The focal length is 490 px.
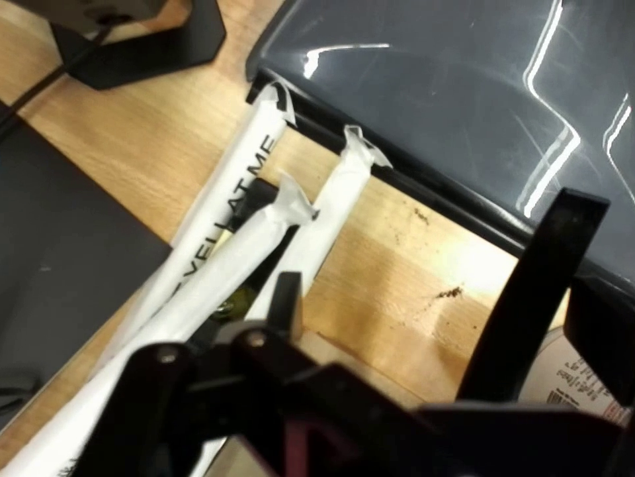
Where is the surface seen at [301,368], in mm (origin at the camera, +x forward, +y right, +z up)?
(99, -3, -26)

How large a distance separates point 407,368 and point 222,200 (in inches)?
4.64

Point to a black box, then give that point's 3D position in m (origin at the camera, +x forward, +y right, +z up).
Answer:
(3, 265), at (0.193, -0.119, -0.011)

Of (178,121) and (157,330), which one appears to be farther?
(178,121)

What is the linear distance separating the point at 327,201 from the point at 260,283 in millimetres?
42

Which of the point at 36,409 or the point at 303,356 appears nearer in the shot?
the point at 303,356

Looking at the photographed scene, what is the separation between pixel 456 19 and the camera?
20.7 cm

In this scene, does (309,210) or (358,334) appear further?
(358,334)

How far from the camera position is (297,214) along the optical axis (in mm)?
178

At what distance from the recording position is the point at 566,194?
0.457ft

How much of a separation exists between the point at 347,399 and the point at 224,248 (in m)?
0.107

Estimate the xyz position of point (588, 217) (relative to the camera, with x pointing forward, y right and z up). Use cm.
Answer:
(13.8, 8.0, 0.6)

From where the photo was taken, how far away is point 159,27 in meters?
0.200

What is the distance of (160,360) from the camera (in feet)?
0.342

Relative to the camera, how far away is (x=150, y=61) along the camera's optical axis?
200 millimetres

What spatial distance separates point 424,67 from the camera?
208 mm

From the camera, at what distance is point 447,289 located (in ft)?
0.755

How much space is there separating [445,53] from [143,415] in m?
0.185

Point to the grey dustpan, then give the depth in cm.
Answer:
(485, 101), 21.2 cm

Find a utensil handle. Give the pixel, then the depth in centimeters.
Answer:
(532,297), 14.6 centimeters
